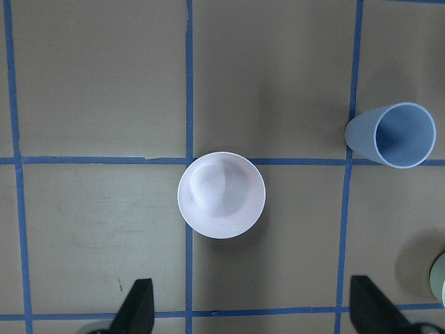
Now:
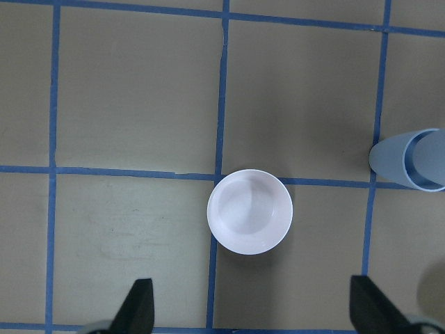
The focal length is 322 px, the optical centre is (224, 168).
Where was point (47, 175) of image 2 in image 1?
[13, 166]
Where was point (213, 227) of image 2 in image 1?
[185, 213]
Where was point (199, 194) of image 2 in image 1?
[172, 178]
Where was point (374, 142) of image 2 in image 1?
[350, 118]
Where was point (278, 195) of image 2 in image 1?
[251, 177]
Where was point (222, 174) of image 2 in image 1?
[194, 157]
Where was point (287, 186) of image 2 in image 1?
[260, 167]
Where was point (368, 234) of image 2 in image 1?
[346, 212]
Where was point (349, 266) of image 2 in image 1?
[327, 244]
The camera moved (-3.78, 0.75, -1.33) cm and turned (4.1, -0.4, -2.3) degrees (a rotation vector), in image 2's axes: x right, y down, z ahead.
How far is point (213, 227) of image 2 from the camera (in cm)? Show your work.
In image 1: (185, 213)
Lens distortion: small
Without the rotation = (185, 213) rotated by (-4.1, 0.4, 2.3) degrees = (185, 235)
Disparity in x = 185 - 213 = -28 px
Pixels from centre = 185 - 224 = -39 px
Depth = (focal length * move right - pixels from centre * move ahead) / disparity = (322 * (-3.78) - (-39) * (-1.33)) / (-28) = (-1217.16 - 51.87) / (-28) = -1269.03 / (-28) = 45.3 cm
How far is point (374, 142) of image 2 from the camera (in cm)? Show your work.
In image 1: (350, 118)
Lens distortion: small
Without the rotation = (350, 118) rotated by (-4.1, 0.4, 2.3) degrees = (353, 146)
Disparity in x = 353 - 374 = -21 px
Pixels from centre = 353 - 224 = 129 px
Depth = (focal length * move right - pixels from centre * move ahead) / disparity = (322 * (-3.78) - 129 * (-1.33)) / (-21) = (-1217.16 - (-171.57)) / (-21) = -1045.59 / (-21) = 49.8 cm
